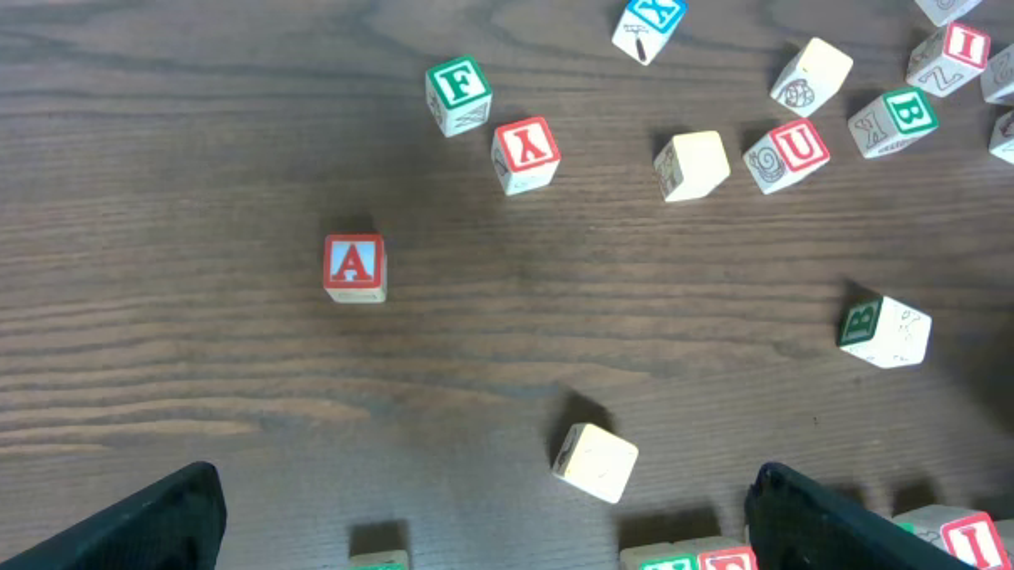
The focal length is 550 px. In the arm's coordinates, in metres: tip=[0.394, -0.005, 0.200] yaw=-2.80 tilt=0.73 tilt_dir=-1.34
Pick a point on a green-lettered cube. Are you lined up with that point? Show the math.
Green-lettered cube: at (885, 327)
Spot straight below the gripper: (441, 467)
Error right in the picture ≈ 0.246 m
Error up in the picture ≈ 0.077 m
Picture right, in the arm's axes = (cos(yaw), sin(yaw)) = (cos(-2.80), sin(-2.80)) = (-0.942, -0.335)
Picture up, in the arm's axes = (-sin(yaw), cos(yaw)) = (0.335, -0.942)
Move = error right * picture right + error up * picture up = 0.246 * (-0.942, -0.335) + 0.077 * (0.335, -0.942) = (-0.206, -0.155) m
Target = tip + move = (0.394, -0.005) + (-0.206, -0.155) = (0.188, -0.160) m
Distance to move = sqrt((-0.206)^2 + (-0.155)^2) = 0.258 m
Lined up (within 0.02 m)? 0.258 >= 0.02, so no
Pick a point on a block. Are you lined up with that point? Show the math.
Block: at (815, 74)
Spot straight below the gripper: (441, 467)
Error right in the picture ≈ 0.227 m
Error up in the picture ≈ 0.240 m
Picture right, in the arm's axes = (cos(yaw), sin(yaw)) = (cos(-2.80), sin(-2.80)) = (-0.942, -0.335)
Picture up, in the arm's axes = (-sin(yaw), cos(yaw)) = (0.335, -0.942)
Move = error right * picture right + error up * picture up = 0.227 * (-0.942, -0.335) + 0.240 * (0.335, -0.942) = (-0.133, -0.302) m
Target = tip + move = (0.394, -0.005) + (-0.133, -0.302) = (0.261, -0.307) m
Distance to move = sqrt((-0.133)^2 + (-0.302)^2) = 0.330 m
Lined up (within 0.02 m)? 0.330 >= 0.02, so no
